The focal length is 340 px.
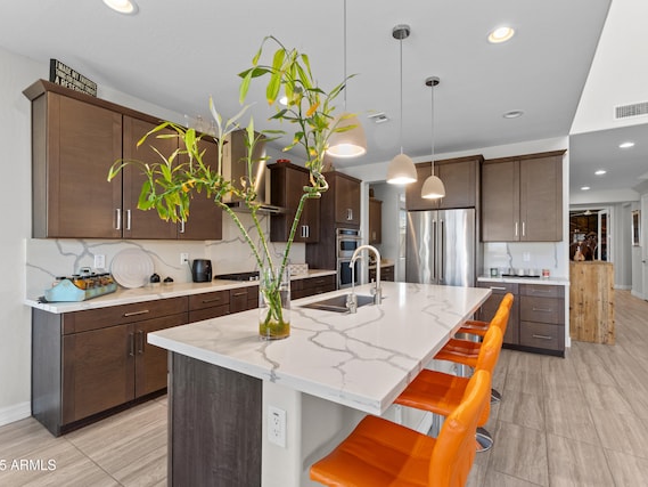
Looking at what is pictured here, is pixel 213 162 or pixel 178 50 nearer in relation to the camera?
pixel 178 50

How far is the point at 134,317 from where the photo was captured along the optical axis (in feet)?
8.63

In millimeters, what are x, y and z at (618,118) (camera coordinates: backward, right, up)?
(-3725, 3407, 1445)

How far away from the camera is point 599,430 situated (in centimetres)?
223

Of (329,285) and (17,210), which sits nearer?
(17,210)

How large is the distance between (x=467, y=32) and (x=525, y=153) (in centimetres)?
276

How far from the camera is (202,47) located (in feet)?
7.99

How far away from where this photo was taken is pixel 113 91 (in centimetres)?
311

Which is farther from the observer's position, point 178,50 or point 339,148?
point 178,50

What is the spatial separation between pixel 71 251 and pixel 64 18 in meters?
1.66

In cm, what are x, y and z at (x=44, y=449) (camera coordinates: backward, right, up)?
(-218, -173, -128)

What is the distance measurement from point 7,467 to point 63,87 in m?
2.43

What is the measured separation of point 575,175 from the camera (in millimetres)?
6162

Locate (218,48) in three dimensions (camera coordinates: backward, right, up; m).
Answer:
(-2.44, -0.75, 1.39)

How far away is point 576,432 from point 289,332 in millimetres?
2205

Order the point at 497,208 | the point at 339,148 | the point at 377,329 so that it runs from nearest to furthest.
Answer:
the point at 377,329, the point at 339,148, the point at 497,208

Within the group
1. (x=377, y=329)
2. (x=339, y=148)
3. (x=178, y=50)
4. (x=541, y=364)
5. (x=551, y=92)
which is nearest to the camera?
(x=377, y=329)

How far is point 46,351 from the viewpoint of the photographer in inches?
96.4

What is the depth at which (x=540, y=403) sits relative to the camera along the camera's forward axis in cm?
265

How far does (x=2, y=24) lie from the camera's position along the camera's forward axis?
226cm

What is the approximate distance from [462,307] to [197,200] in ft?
8.80

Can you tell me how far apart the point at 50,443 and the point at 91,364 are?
1.63 feet

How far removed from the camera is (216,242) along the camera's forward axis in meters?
3.97
